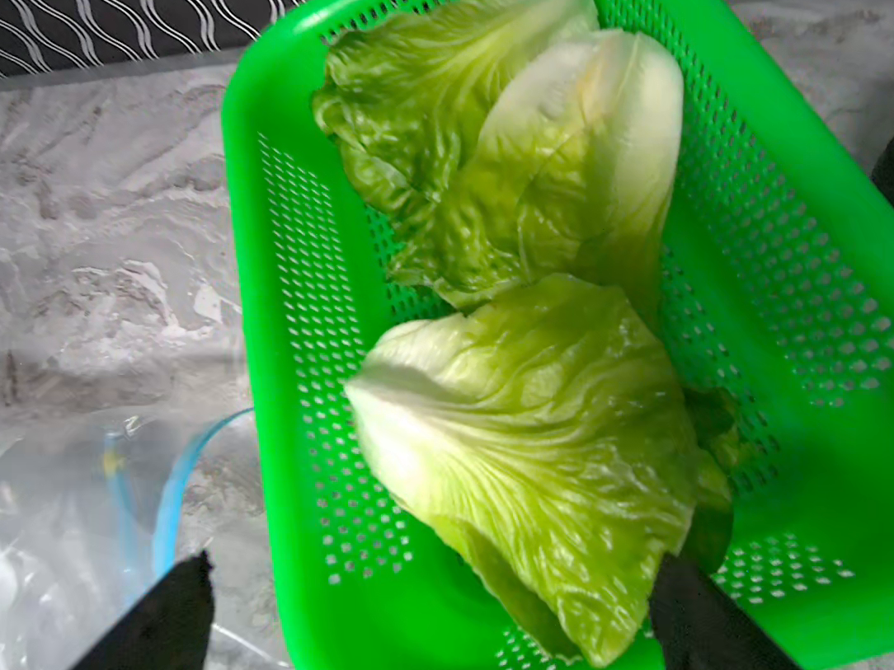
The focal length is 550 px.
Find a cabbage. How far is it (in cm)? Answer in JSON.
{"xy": [523, 424], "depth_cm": 20.2}
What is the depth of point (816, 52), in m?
0.344
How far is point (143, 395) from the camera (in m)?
0.397
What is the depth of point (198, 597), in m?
0.091
